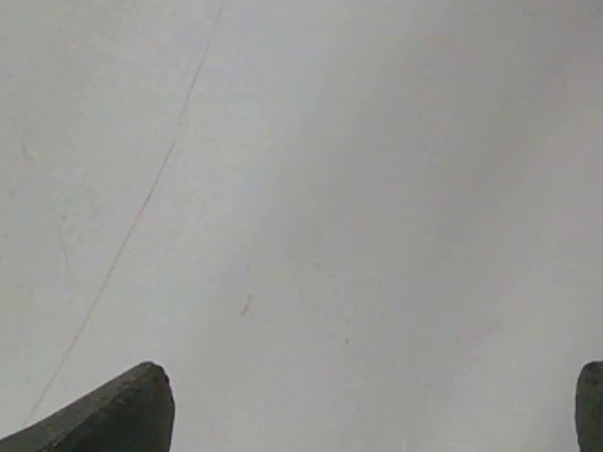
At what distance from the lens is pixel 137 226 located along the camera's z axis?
389 mm

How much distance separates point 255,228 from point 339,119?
6.7cm

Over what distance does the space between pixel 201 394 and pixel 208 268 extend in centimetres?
6.0

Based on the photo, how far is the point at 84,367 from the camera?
0.379m

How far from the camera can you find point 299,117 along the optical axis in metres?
0.390

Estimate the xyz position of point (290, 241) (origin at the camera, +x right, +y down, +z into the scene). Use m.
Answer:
(-0.004, 0.008, 0.378)

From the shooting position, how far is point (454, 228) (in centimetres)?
37.0

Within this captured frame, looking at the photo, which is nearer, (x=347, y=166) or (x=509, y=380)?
(x=509, y=380)

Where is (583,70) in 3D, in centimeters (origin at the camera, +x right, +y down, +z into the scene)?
(13.8, -7.6, 37.7)

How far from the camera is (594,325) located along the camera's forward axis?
35.2 centimetres

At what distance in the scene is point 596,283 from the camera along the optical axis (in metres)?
0.356

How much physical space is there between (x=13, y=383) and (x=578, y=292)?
0.888ft

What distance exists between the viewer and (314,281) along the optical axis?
1.224ft

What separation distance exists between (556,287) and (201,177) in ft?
0.584

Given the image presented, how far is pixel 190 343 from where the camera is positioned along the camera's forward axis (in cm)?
37.5

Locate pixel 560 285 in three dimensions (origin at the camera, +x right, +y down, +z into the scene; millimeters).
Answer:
(121, 28, 358)

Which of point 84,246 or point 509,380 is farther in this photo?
point 84,246

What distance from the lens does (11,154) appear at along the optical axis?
405 mm

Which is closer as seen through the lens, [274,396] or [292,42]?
[274,396]

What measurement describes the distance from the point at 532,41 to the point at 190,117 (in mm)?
172

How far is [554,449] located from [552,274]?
0.265ft
